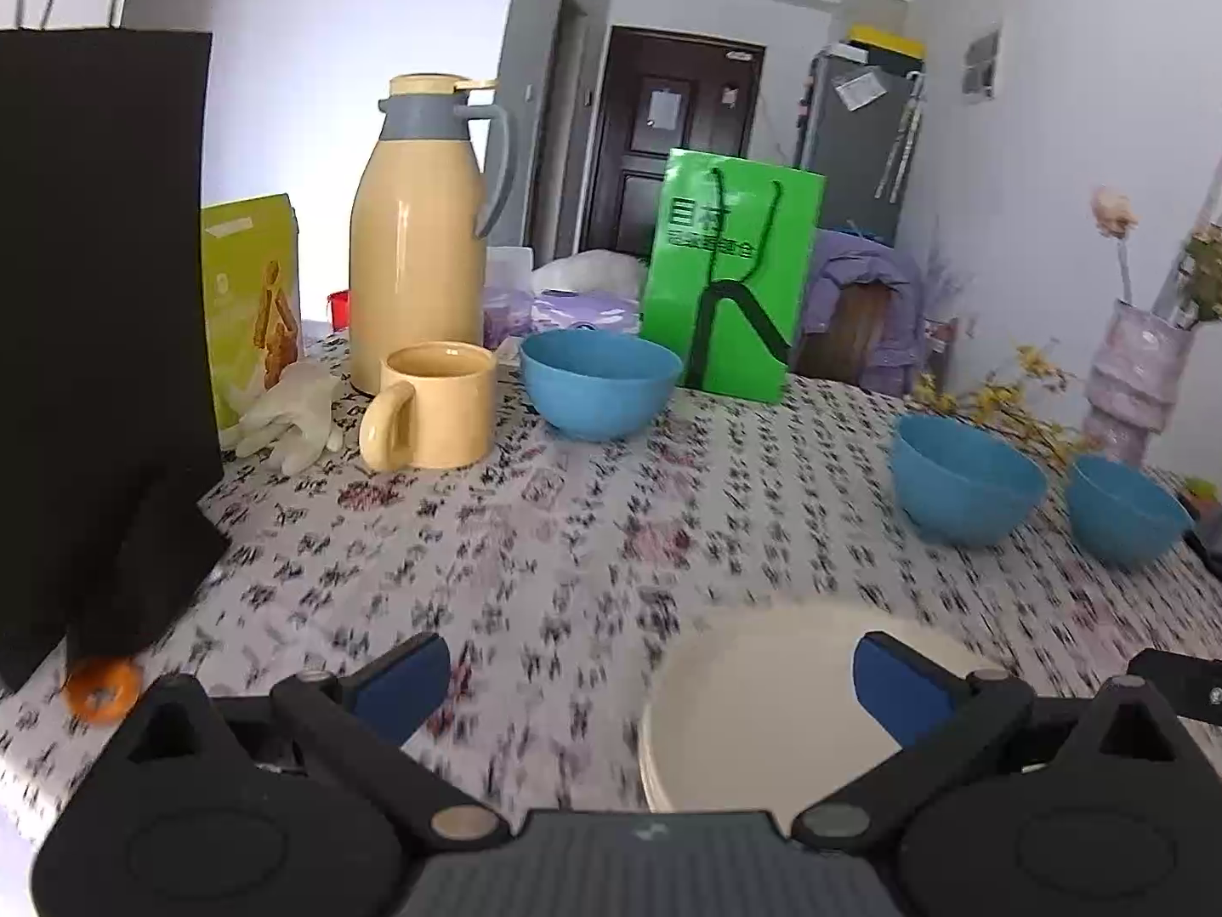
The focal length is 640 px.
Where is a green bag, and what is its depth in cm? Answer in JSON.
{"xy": [730, 273], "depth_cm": 66.8}
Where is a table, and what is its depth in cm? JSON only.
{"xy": [572, 545], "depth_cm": 41.2}
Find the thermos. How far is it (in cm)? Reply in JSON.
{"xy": [419, 230], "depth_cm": 50.9}
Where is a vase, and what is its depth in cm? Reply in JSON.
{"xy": [1138, 392], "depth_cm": 63.2}
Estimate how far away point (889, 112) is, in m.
2.619
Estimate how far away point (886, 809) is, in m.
0.061
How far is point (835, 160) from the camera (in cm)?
280.4
